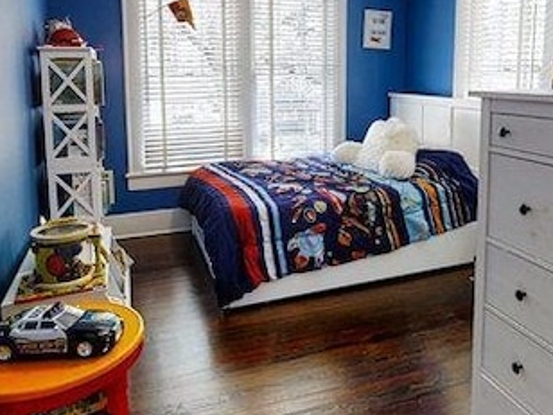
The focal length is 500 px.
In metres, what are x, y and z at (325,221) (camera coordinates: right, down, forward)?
(0.31, 0.06, 3.02)

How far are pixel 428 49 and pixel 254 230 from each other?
2604 mm

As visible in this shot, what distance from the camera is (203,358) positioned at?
2.62 meters

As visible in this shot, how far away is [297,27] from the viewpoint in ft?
14.3

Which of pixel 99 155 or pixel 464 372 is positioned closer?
pixel 464 372

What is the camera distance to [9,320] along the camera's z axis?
1.95 meters

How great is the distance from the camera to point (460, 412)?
2.15 m

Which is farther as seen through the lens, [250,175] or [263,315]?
[250,175]

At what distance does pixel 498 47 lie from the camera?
3.43 metres

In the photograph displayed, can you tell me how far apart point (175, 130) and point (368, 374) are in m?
2.76

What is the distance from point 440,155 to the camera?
3693 mm

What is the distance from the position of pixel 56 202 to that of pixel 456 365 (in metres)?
2.52

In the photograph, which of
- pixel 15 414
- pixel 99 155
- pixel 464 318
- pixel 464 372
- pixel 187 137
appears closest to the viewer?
pixel 15 414

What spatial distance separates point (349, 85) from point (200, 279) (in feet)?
7.70

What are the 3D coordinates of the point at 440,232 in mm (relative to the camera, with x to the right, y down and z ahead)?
(1090, 141, 3258)

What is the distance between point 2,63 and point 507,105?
2314 millimetres

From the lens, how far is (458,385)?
2314mm

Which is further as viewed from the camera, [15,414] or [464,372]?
[464,372]

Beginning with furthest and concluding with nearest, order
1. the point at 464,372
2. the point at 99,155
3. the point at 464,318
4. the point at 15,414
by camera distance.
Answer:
the point at 99,155 → the point at 464,318 → the point at 464,372 → the point at 15,414

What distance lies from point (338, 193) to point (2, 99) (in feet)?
6.26

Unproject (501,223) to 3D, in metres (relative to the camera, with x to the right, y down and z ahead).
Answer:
(0.72, 0.04, 1.55)

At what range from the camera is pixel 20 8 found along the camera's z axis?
9.25 ft

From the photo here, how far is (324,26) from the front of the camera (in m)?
4.43
